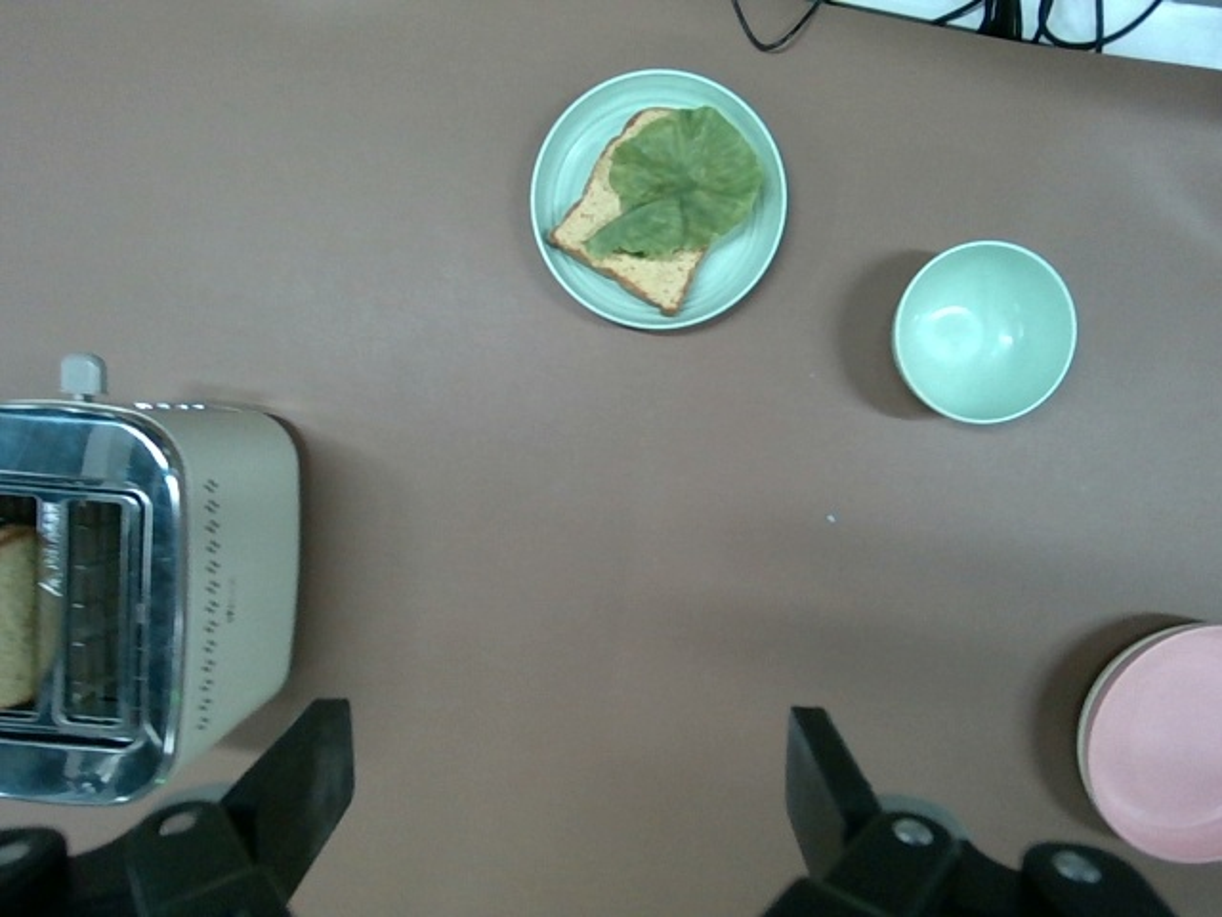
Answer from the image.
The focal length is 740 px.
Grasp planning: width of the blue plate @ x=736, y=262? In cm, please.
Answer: 20.3 cm
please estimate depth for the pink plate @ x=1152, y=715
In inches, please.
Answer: 23.6 in
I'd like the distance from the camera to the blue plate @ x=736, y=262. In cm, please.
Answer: 59.8 cm
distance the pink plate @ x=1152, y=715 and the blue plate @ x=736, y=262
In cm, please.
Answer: 50.1 cm
